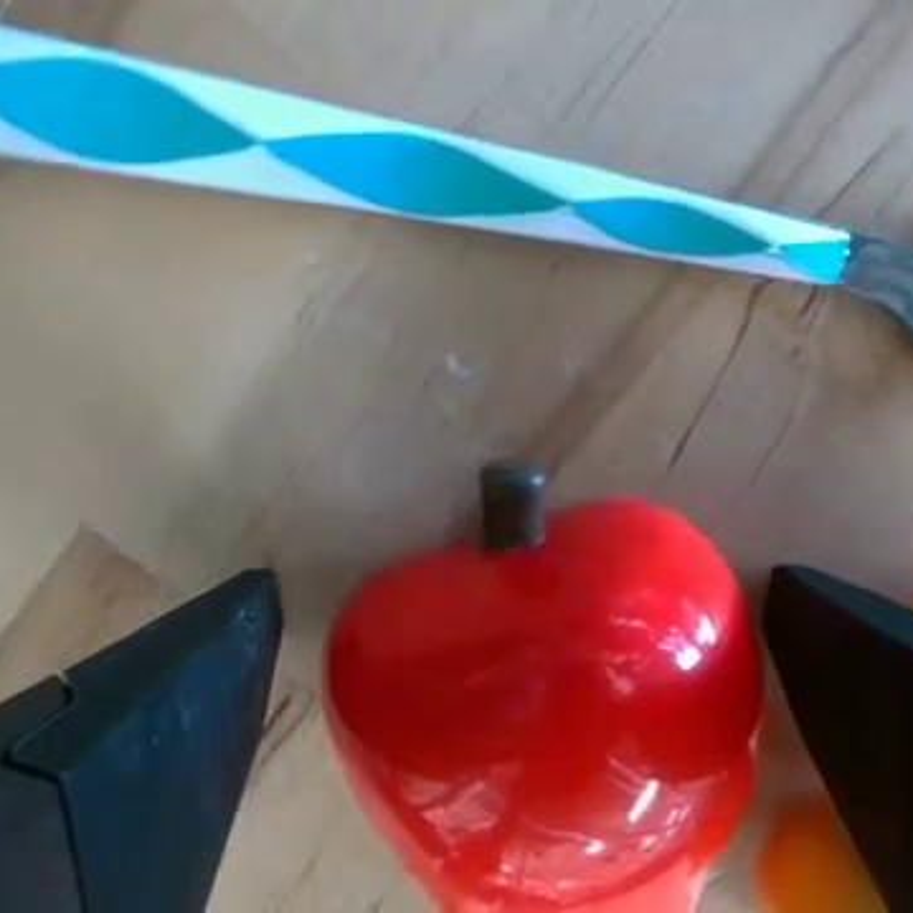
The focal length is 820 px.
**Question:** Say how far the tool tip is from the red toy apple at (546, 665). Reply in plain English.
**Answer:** 1.0 inches from the fingertips.

